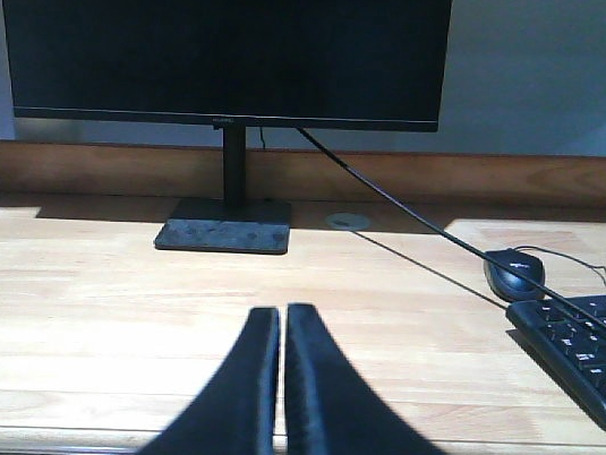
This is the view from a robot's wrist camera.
From the lens, the keyboard at (594, 349) is about 50.2 cm away.
Measured from the camera, the point at (397, 33) is 66.1 cm away.
By my estimate, the black monitor at (227, 37) is 66.4 cm from the camera.
From the viewpoint of this photo, the point at (172, 300) is 60.2 cm away.
The photo places the mouse at (514, 273) at a depth of 58.5 cm.
